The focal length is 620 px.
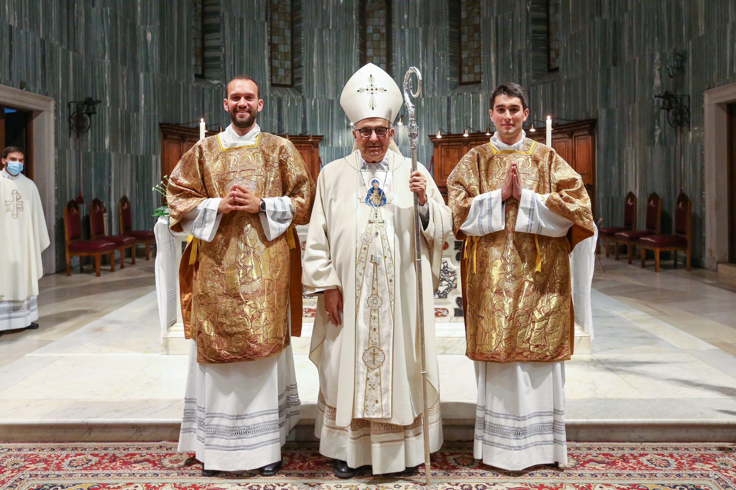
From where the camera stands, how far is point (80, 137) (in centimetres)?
1009

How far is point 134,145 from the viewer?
11445 mm

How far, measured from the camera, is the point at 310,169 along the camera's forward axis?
41.1ft

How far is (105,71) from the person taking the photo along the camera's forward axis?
10.7 metres

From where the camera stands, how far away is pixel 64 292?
7797 mm

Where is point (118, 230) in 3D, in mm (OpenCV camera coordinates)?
(-4439, -266, 11086)

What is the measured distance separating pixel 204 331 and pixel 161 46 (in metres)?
10.4

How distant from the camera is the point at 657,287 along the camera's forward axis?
7629 mm

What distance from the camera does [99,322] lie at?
6023mm

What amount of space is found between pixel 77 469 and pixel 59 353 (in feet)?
7.09

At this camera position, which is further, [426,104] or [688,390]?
[426,104]

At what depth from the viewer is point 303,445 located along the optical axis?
10.8ft

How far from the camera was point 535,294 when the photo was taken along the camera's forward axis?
9.48ft

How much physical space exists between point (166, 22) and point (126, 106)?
204cm

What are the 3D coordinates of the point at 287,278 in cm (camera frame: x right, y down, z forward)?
(-39, 16, 303)

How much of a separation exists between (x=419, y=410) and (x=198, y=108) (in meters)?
11.2

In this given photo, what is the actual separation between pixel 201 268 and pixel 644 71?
9719mm

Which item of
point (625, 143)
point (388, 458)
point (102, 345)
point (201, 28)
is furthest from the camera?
point (201, 28)

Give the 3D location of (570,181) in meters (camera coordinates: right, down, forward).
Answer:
(0.94, -0.29, 2.89)

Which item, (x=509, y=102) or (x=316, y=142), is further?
(x=316, y=142)

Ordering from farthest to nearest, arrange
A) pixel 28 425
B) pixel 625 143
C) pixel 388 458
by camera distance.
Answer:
pixel 625 143, pixel 28 425, pixel 388 458

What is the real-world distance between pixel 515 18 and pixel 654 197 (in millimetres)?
4994

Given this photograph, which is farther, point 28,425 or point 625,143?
point 625,143
